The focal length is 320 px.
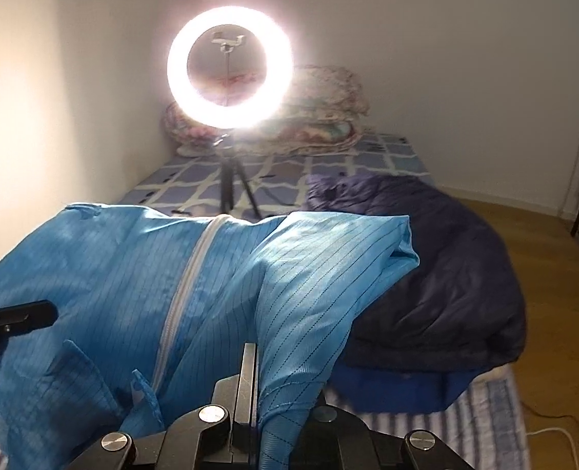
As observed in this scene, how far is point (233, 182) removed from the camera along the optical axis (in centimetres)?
69.6

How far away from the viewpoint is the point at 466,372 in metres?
0.288

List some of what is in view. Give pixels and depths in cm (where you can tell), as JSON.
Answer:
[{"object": "lit ring light", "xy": [229, 68]}, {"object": "dark navy quilt", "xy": [426, 278], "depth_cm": 30.7}]

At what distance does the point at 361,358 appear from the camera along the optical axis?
1.026 ft

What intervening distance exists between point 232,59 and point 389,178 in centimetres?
40.4

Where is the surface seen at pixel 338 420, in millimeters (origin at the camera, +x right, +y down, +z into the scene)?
(14, 48, 71)

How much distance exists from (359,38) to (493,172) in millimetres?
1007

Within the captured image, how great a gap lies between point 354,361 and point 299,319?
0.259m

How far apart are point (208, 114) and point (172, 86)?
10.7 centimetres

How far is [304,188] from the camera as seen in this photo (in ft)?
2.915

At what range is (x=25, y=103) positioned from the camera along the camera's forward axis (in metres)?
0.500

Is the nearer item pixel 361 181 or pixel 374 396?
pixel 374 396

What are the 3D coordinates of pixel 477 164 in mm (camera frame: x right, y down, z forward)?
(1028, -408, 1475)

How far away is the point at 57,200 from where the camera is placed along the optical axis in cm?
65.9

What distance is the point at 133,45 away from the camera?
870 mm

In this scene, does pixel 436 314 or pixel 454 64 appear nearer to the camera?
pixel 436 314

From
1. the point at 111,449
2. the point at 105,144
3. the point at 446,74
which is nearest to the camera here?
the point at 111,449

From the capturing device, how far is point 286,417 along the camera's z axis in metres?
0.072
